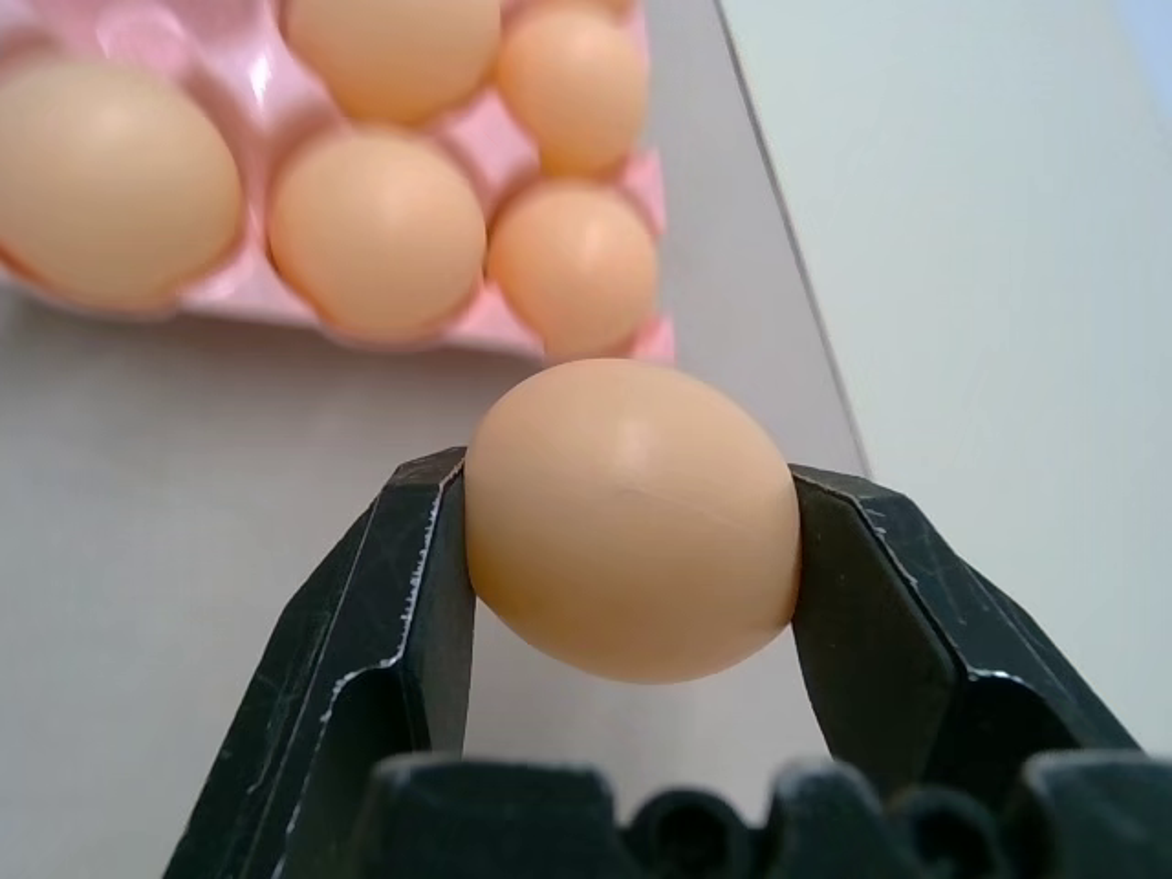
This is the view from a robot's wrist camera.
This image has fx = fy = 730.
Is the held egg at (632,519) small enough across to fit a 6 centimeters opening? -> yes
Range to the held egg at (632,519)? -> It's 0.080 meters away.
